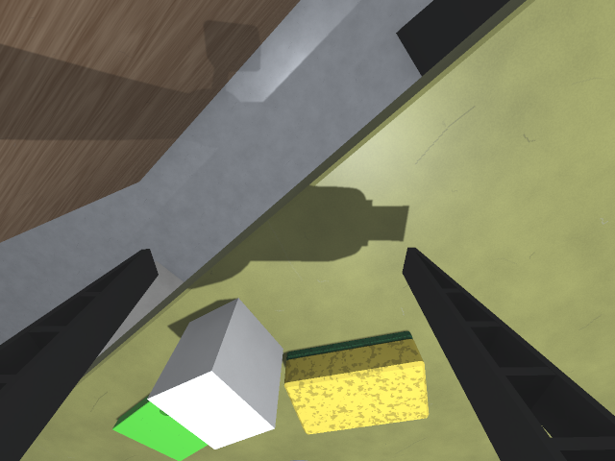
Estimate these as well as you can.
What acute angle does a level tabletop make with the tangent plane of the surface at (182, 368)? 90 deg.
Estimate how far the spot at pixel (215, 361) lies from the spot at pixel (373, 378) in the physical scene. 101 millimeters.
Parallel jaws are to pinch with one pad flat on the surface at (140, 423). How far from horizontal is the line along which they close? 90 deg.
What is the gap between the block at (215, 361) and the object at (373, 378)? 4 millimeters.
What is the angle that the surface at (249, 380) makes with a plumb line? 0 deg.
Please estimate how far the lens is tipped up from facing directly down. 25 deg.
